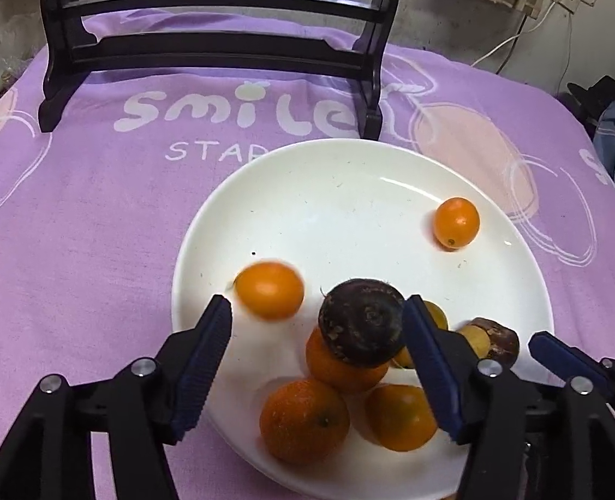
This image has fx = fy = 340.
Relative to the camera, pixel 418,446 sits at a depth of 0.152 metres.
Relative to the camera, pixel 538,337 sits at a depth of 0.146 metres.
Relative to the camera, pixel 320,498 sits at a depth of 0.126 metres.
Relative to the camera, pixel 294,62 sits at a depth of 0.304 metres.
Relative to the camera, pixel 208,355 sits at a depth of 0.093 metres.
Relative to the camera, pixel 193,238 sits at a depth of 0.188 metres.
